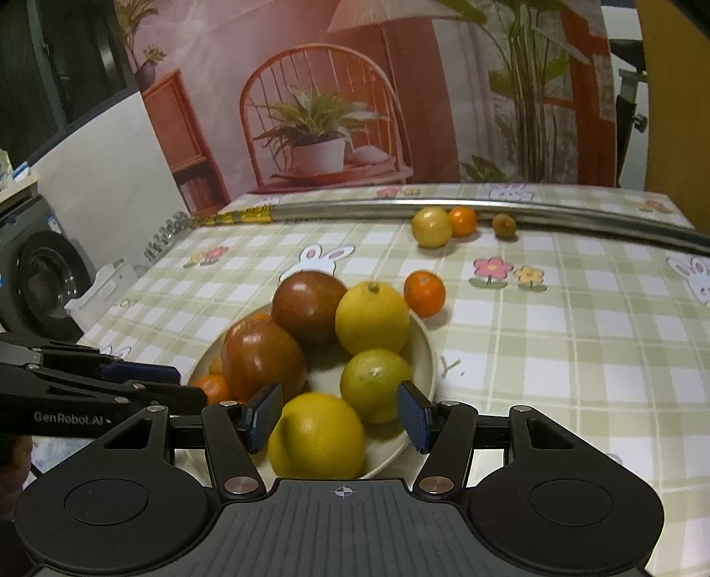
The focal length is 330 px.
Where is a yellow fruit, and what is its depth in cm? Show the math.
Pixel: (373, 313)
Edge pixels: (335, 319), (408, 315)
Apparent size = √((408 - 335)² + (319 - 315)²) = 73 px
Real size ≈ 5.1 cm
Distance = focal length × real size / apparent size = 330 × 5.1 / 73 = 23.1 cm
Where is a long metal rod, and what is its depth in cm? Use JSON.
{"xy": [597, 223], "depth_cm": 28.9}
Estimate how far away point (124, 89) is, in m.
0.96
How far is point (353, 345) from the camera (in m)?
0.23
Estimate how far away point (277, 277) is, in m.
0.39
